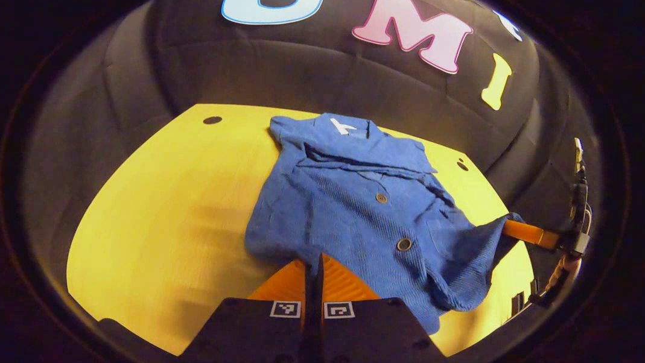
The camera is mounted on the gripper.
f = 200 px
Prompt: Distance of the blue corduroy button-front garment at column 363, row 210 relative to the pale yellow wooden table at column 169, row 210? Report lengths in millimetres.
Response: 306 millimetres

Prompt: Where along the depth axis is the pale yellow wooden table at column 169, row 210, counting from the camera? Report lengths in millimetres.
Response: 226 millimetres

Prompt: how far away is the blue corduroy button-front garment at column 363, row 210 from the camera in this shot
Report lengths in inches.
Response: 11.5 inches

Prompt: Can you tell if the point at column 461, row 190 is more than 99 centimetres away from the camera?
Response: no

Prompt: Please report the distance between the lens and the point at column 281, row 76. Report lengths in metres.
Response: 0.486 metres

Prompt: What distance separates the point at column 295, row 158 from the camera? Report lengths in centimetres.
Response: 34.5 centimetres

